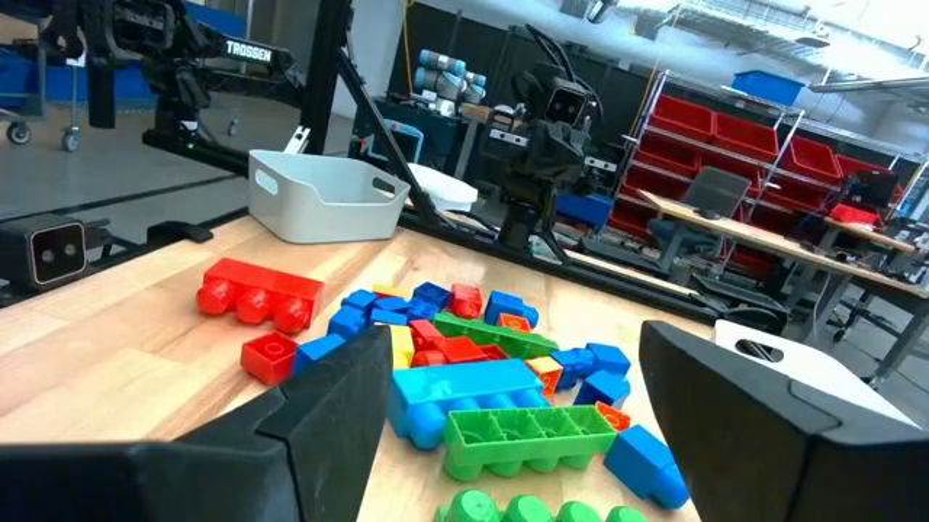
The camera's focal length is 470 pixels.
[request] Supposing the image were spun a quarter turn four times, would the small red block at <269, 353> lie to the left or right of the small blue block at <604, 386>?
[reply] left
[request] Of two statements, 'the small blue block at <604, 386> is left of the centre' and 'the small blue block at <604, 386> is right of the centre', which is false, the first or the second?
[reply] the first
[request] To place a caption next to the small red block at <269, 353> inside the gap between the small red block at <269, 353> and the gripper, should it sit to the left or right of the small red block at <269, 353>?
[reply] right
